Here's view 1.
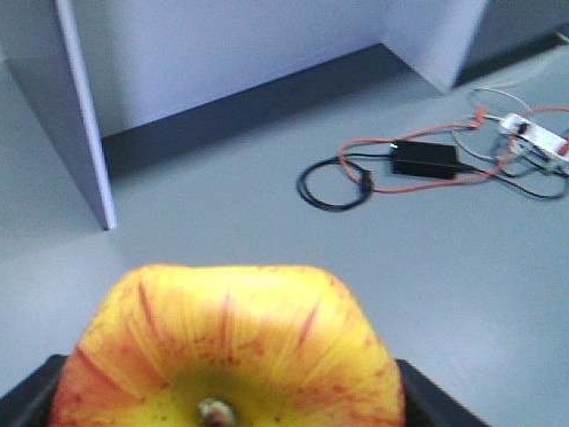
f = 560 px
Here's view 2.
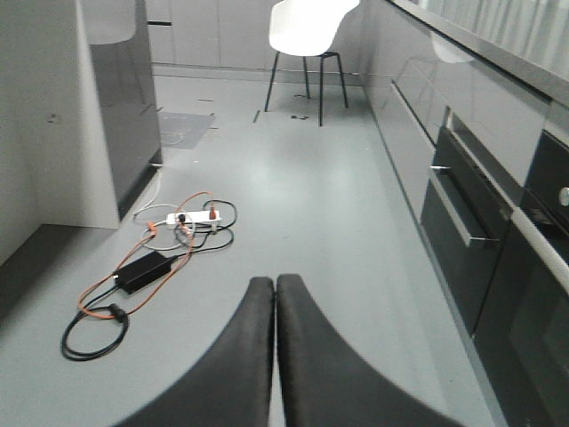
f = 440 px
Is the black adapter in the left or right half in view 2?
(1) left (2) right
(1) left
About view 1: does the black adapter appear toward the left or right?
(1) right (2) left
(1) right
